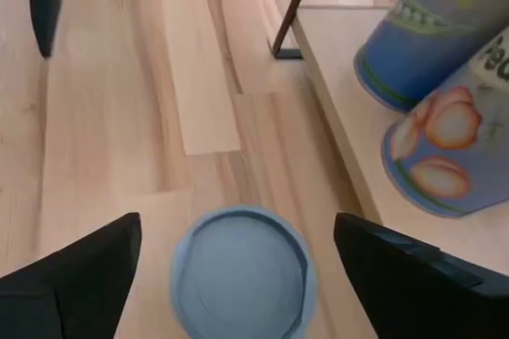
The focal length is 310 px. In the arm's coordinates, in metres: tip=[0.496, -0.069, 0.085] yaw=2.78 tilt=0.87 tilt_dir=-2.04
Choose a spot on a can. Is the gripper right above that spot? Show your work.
Can: pixel (433, 32)
Where the gripper would land: (226, 247)
Gap right in the image ≈ 0.100 m
Gap up in the image ≈ 0.101 m
Image right, in the arm's axes = (cos(yaw), sin(yaw)) = (cos(2.78), sin(2.78)) = (-0.935, 0.354)
Image up, in the arm's axes = (-sin(yaw), cos(yaw)) = (-0.354, -0.935)
Move = gap right · image right + gap up · image up = 0.100 · (-0.935, 0.354) + 0.101 · (-0.354, -0.935) = (-0.129, -0.059) m
Target = tip + move = (0.496, -0.069) + (-0.129, -0.059) = (0.367, -0.128) m
Length of the move = √((-0.129)² + (-0.059)²) = 0.142 m
Lined up (within 0.02 m)? 0.142 ≥ 0.02, so no
